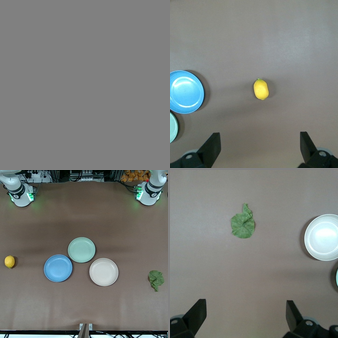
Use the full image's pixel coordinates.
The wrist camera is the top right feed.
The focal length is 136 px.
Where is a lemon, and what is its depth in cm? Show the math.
Position in the image: (261, 89)
Endpoints: (259, 78), (262, 100)
Apparent size = sqrt((262 - 259)^2 + (100 - 78)^2) = 22 px
Real size: about 8.9 cm
Distance from the camera = focal length * real size / apparent size = 136 * 8.9 / 22 = 55.0 cm
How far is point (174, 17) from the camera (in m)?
0.57
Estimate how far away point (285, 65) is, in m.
0.59
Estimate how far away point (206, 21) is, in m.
0.57
